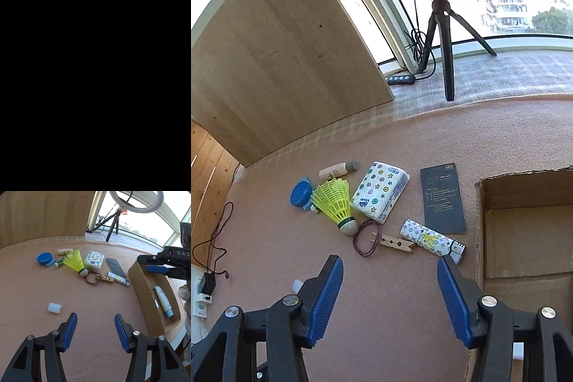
Prompt: Please identify which of the lighter seen at 433,241 and the point at 273,79 is nearest the camera.
Response: The lighter seen at 433,241.

Prompt: Given the box seen at 556,187 and the point at 357,278, return the one farther from the camera.
Response: The point at 357,278.

Prompt: What's the depth of the point at 217,211 in this frame?
Response: 22.2 inches.

